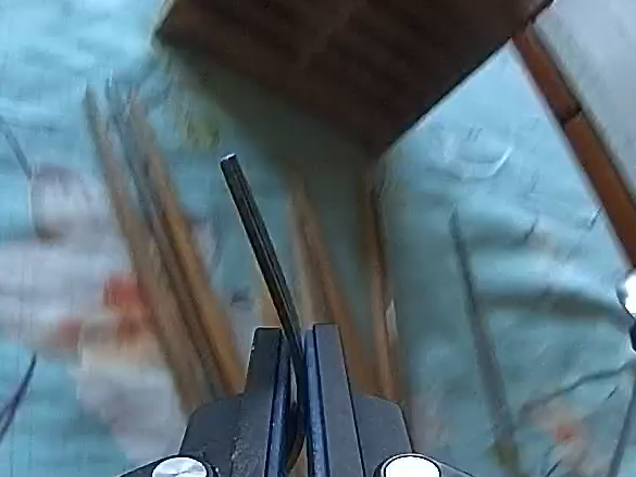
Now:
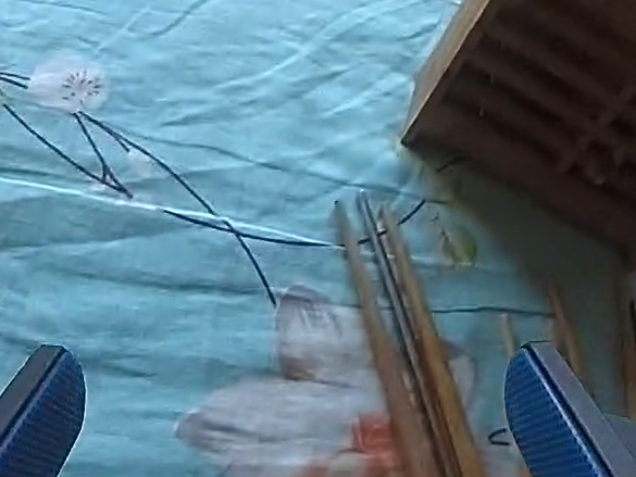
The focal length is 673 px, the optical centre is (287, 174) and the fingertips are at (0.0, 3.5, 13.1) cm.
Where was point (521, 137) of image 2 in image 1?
[264, 35]
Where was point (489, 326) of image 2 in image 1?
[231, 202]
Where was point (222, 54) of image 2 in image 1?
out of view
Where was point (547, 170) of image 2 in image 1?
[289, 65]
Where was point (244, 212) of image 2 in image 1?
[3, 97]
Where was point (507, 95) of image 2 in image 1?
out of view
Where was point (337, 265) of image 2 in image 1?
[87, 143]
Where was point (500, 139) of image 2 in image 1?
[245, 36]
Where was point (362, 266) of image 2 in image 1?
[110, 145]
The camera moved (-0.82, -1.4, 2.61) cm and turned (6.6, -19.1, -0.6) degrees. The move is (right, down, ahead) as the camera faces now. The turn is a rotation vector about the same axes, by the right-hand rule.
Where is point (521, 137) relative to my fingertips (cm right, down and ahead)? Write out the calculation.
In image 1: (264, 35)
Lens distortion: too large to triangulate
Estimated depth ≈ 27.4 cm
Right of the camera ≈ 9.9 cm
Down from the camera ≈ -1.6 cm
Offset = (right, down, depth) - fingertips = (9.9, -1.6, 27.4) - (0.0, 3.5, 13.1) = (9.9, -5.1, 14.3) cm
Between the fingers? no
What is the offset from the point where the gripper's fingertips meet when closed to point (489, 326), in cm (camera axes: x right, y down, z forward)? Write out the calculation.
In image 1: (231, 202)
Lens distortion: too large to triangulate
Estimated depth ≈ 23.7 cm
Right of the camera ≈ 7.5 cm
Down from the camera ≈ 5.7 cm
Offset = (right, down, depth) - fingertips = (7.5, 5.7, 23.7) - (0.0, 3.5, 13.1) = (7.5, 2.2, 10.6) cm
Between the fingers? no
